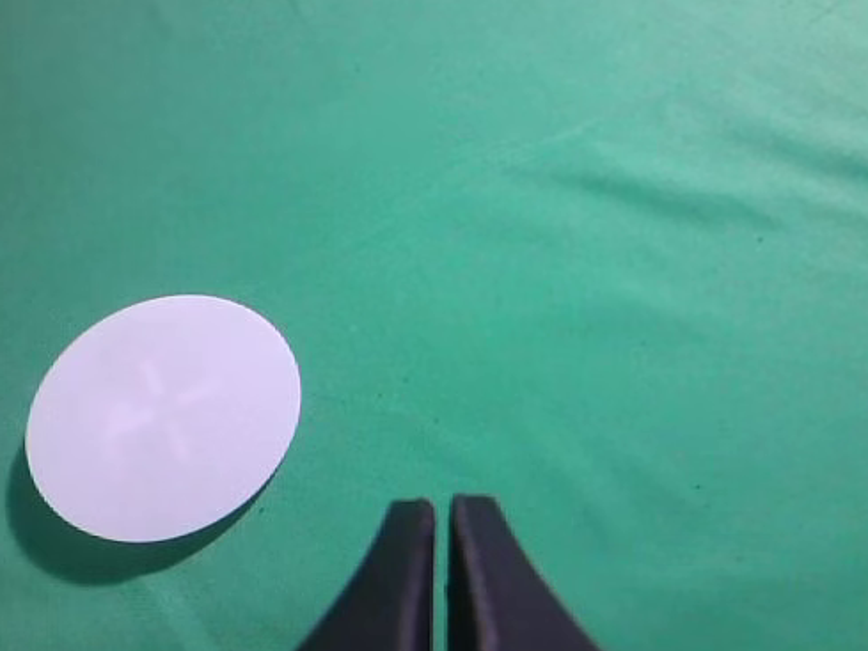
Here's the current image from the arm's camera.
* **breadth of the flat white round plate:** 11.8 cm
* **the flat white round plate observed depth:** 38.2 cm
